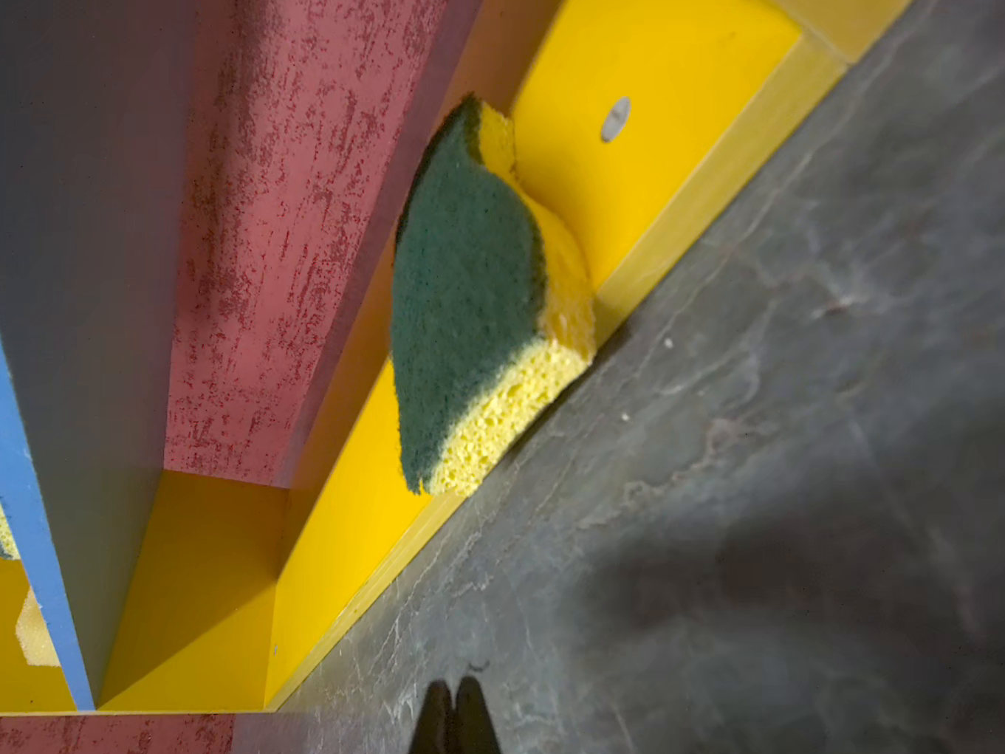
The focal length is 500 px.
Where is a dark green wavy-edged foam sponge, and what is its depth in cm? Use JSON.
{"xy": [491, 295], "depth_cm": 11.7}
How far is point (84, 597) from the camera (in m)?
0.249
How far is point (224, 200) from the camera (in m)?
0.469
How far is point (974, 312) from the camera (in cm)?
6.4
